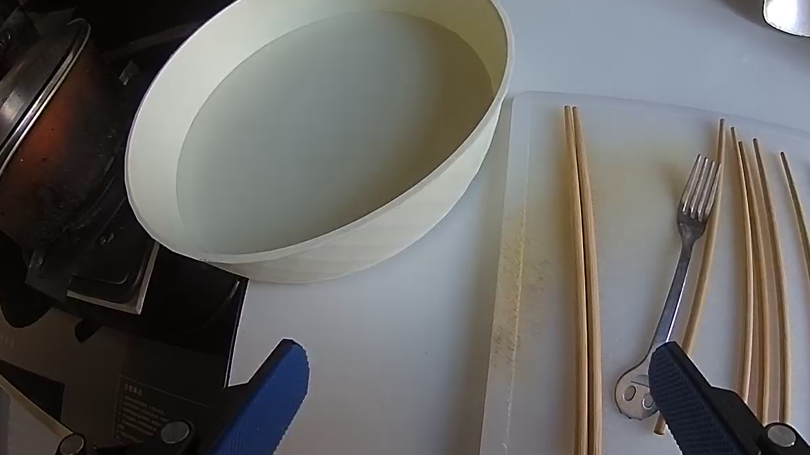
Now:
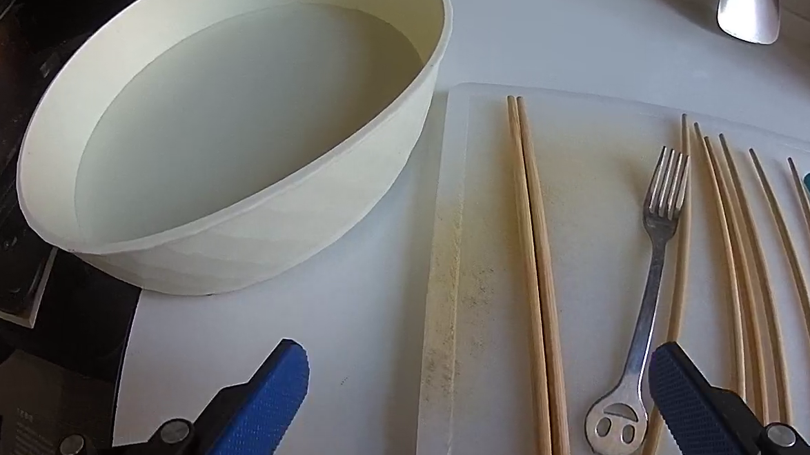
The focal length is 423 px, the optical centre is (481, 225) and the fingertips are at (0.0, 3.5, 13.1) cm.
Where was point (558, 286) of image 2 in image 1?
[601, 277]
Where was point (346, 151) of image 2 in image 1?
[436, 178]
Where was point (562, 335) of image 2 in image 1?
[602, 318]
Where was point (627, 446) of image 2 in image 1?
[647, 410]
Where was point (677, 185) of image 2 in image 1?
[708, 190]
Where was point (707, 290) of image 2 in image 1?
[727, 285]
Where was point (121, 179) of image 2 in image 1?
[217, 184]
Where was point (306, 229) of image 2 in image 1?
[401, 235]
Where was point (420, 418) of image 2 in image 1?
[488, 381]
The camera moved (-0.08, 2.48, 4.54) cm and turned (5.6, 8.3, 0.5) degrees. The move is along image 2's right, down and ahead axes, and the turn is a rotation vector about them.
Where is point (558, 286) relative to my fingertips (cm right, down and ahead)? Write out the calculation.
Match in image 1: (601, 277)
Lens distortion: small
Without the rotation = (601, 277) rotated by (-5.6, -8.3, -0.5) degrees = (539, 317)
Parallax in y = 317 - 286 = 31 px
Pixels from centre = 317 - 225 = 92 px
Depth = (focal length · move down - pixels from centre · move ahead) / parallax = (423 · 2.48 - 92 · 4.54) / 31 = (1049.04 - 417.68) / 31 = 631.36 / 31 = 20.4 cm
Right of the camera = (x - centre x) · depth / focal length = (558 - 481) · 20.4 / 423 = 3.7 cm
Down from the camera = (y - centre y) · depth / focal length = (286 - 225) · 20.4 / 423 = 2.9 cm
From the fingertips = (right, down, depth) - fingertips = (3.7, 2.9, 20.4) - (0.0, 3.5, 13.1) = (3.7, -0.6, 7.3) cm
If I closed now, would that point be between the fingertips? no
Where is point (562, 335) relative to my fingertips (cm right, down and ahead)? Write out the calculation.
Match in image 1: (602, 318)
Lens distortion: small
Without the rotation = (602, 318) rotated by (-5.6, -8.3, -0.5) degrees = (541, 358)
Parallax in y = 358 - 335 = 23 px
Pixels from centre = 358 - 225 = 133 px
Depth = (focal length · move down - pixels from centre · move ahead) / parallax = (423 · 2.48 - 133 · 4.54) / 23 = (1049.04 - 603.82) / 23 = 445.22 / 23 = 19.4 cm
Right of the camera ≈ 3.9 cm
Down from the camera ≈ 5.3 cm
From the fingertips = (right, down, depth) - fingertips = (3.9, 5.3, 19.4) - (0.0, 3.5, 13.1) = (3.9, 1.8, 6.3) cm
If I closed now, would that point be between the fingertips? no
